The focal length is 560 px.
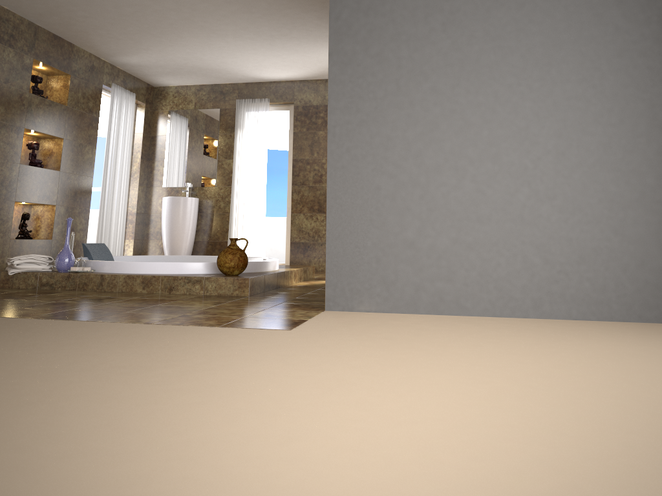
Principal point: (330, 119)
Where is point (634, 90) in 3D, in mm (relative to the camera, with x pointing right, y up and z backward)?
(1660, 158, -3057)

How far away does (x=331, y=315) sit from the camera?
2.95 metres

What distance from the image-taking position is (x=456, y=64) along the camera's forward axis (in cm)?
328

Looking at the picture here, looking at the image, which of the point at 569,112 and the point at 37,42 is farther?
the point at 37,42

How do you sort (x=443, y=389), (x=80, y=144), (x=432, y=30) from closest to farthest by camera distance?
(x=443, y=389)
(x=432, y=30)
(x=80, y=144)

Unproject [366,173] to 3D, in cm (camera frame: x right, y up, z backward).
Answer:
(21, -31, -325)

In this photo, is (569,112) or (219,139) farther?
(219,139)

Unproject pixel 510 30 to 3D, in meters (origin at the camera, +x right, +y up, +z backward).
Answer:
(1.05, 0.52, -3.26)

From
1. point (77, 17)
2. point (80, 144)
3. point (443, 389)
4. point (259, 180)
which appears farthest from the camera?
point (259, 180)

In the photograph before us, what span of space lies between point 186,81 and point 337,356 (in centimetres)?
627

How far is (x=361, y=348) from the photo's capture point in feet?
6.77

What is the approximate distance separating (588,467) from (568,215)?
7.08ft

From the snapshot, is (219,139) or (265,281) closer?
(265,281)

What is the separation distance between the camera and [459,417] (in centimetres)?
127

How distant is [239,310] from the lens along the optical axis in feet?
10.1

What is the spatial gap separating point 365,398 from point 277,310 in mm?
1766

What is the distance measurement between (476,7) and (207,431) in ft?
9.12

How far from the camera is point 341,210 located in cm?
324

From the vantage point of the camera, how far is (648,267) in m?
2.86

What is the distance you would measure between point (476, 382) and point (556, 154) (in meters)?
1.79

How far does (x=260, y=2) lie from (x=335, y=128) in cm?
218

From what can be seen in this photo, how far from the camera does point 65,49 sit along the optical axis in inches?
241

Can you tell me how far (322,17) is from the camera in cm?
543
